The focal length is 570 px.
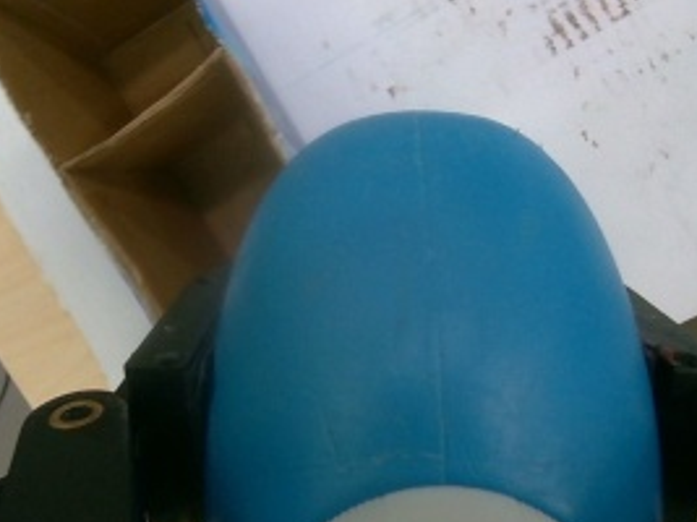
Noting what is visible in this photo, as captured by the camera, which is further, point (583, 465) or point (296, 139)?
point (296, 139)

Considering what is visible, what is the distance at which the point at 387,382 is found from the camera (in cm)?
6.5

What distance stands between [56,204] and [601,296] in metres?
0.456

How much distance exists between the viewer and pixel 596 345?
0.071 m

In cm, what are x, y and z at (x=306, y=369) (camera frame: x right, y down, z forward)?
(-0.5, 1.3, 6.8)

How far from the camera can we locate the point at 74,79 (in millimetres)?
345

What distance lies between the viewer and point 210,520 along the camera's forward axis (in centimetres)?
7.4

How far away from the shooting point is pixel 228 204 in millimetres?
428

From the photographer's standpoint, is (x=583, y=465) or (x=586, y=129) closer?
(x=583, y=465)

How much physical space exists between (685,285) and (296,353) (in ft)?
1.423

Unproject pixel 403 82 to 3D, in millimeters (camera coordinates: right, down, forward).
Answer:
(39, -129, 409)

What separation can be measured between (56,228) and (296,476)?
17.65 inches

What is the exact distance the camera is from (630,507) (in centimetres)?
6.6

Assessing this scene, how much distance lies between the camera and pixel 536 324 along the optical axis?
0.069m

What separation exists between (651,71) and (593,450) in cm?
41.4

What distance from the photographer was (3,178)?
443 mm

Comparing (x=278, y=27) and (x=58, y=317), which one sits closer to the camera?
(x=278, y=27)
